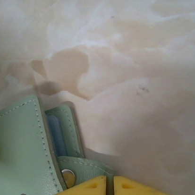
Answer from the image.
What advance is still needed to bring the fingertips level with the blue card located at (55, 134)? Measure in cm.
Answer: 1.9 cm
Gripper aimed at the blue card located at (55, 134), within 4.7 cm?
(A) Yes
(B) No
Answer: A
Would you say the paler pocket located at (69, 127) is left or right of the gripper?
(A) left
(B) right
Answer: A
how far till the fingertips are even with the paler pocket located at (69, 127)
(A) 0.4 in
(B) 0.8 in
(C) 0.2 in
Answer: B
